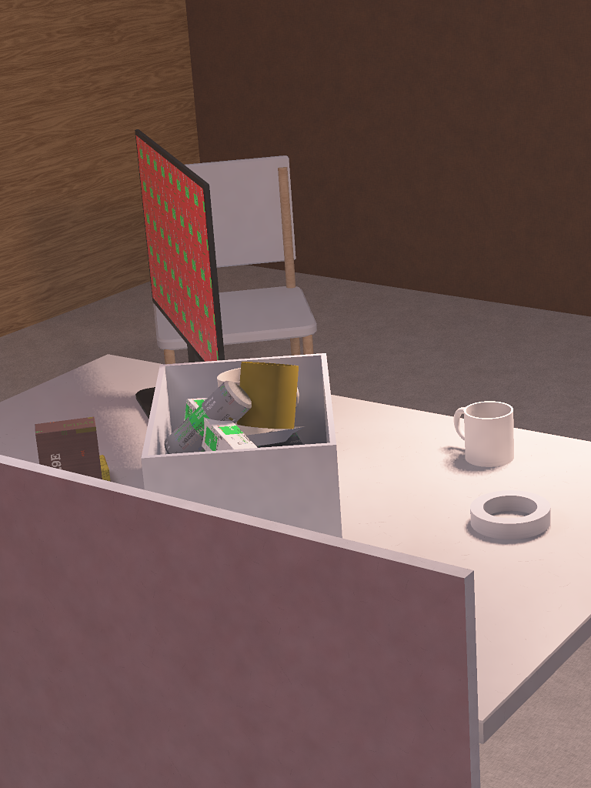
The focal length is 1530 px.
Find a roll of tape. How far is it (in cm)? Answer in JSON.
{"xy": [510, 525], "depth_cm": 210.1}
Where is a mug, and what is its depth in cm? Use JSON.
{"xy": [487, 433], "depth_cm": 232.9}
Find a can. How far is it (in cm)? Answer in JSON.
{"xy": [213, 409], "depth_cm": 214.8}
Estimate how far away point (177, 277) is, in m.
2.604
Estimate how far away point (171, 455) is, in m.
2.028
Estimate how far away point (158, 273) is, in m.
2.772
